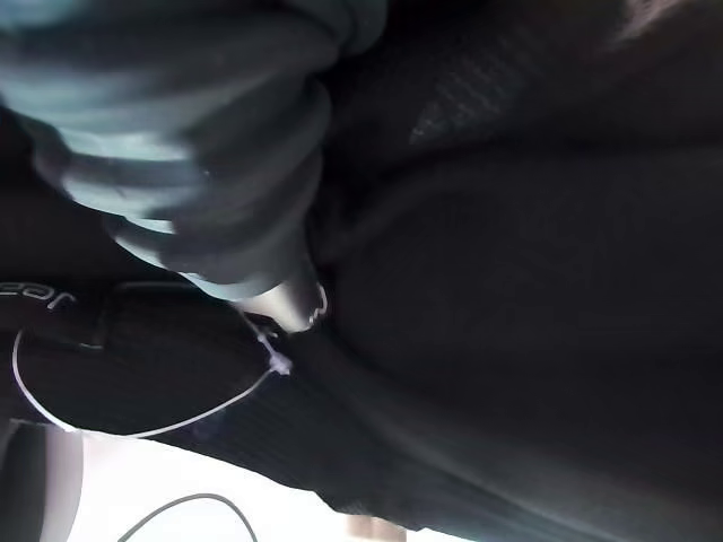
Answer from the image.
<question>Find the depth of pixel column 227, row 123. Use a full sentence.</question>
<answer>The depth of pixel column 227, row 123 is 5.3 cm.</answer>
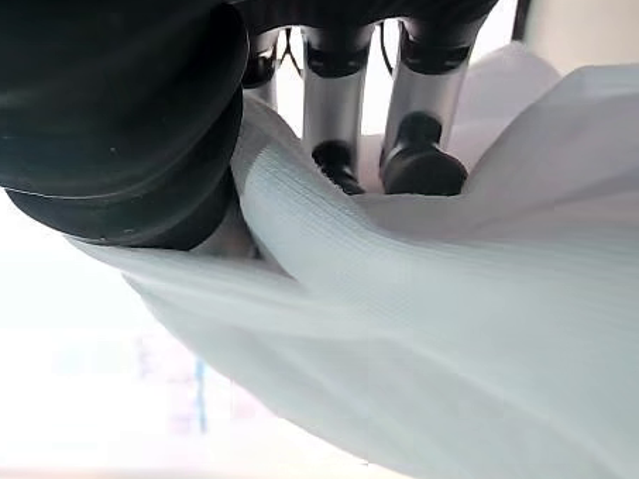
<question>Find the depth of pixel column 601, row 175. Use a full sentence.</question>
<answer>The depth of pixel column 601, row 175 is 9.1 cm.</answer>
